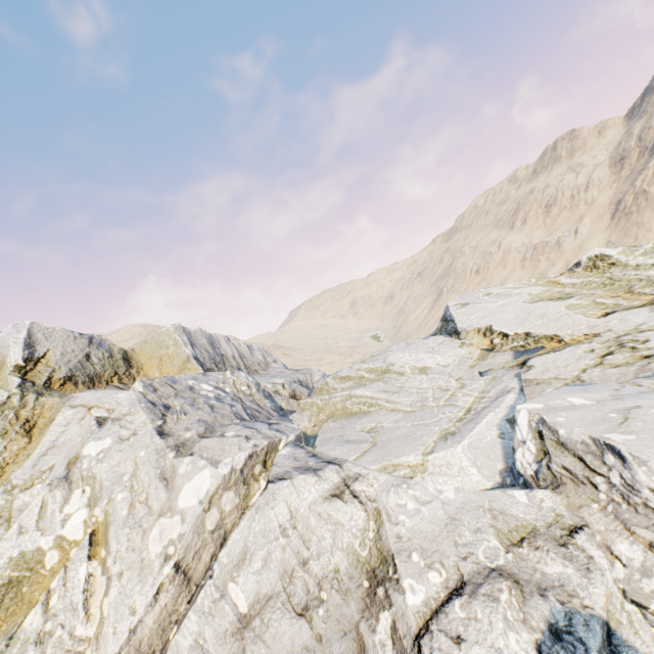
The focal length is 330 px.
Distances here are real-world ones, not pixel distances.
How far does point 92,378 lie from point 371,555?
16.1 meters

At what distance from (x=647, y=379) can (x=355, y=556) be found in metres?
6.56

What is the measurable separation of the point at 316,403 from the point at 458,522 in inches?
451

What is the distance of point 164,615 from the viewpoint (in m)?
5.59

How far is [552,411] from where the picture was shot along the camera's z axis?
535cm

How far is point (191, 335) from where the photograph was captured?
19.5 metres

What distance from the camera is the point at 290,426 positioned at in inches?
429

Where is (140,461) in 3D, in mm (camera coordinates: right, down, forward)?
(-4150, 2991, 7277)

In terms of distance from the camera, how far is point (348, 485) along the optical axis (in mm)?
5543

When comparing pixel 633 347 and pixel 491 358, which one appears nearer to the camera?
pixel 633 347

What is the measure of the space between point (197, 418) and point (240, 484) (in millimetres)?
2477

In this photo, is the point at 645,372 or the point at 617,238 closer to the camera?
the point at 645,372

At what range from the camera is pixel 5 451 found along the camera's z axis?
11883 mm

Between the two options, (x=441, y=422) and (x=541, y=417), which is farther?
(x=441, y=422)

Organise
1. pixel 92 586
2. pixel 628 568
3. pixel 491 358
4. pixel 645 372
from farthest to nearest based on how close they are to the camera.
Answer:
1. pixel 491 358
2. pixel 645 372
3. pixel 92 586
4. pixel 628 568

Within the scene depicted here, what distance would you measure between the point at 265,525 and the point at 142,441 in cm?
399

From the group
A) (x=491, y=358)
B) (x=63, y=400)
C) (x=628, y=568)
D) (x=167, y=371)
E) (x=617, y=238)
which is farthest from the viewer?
(x=617, y=238)

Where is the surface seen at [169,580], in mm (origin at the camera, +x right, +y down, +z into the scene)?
(-2663, 4283, 5516)

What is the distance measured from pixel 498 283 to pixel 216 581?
66.6 meters

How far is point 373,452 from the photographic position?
8.93 meters

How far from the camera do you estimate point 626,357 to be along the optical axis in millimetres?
8102

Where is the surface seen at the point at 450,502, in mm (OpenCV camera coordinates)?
(1880, 2676, 4992)

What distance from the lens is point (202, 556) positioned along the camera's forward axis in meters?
6.23
